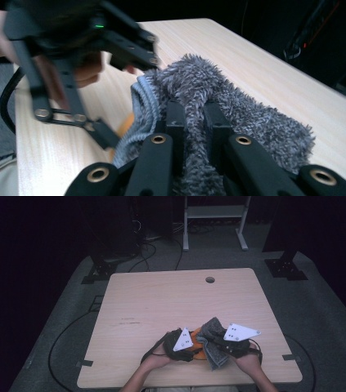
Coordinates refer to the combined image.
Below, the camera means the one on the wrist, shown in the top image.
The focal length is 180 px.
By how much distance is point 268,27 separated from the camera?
1528 millimetres

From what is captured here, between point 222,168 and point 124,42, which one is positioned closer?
point 222,168

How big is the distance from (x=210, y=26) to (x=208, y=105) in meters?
0.606

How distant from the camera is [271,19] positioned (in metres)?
1.490

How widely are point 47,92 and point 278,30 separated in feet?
5.933

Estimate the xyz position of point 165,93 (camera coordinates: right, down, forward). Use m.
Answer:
(-0.004, -0.002, 0.092)

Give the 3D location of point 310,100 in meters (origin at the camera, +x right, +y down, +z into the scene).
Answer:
(0.296, 0.006, 0.378)

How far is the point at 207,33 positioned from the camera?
1.881 ft

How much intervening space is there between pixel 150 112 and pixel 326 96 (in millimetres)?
474

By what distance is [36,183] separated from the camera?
7.19 inches

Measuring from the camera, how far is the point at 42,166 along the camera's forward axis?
19.5cm

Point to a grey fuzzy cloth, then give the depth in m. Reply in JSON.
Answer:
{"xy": [246, 110], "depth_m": 0.096}

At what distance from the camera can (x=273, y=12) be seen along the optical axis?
1.453m

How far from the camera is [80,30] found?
137 mm

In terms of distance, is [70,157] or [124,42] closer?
[124,42]

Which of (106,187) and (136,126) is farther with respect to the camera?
(136,126)

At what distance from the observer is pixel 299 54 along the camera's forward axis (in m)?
1.696

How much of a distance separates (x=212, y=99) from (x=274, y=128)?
1.48 inches
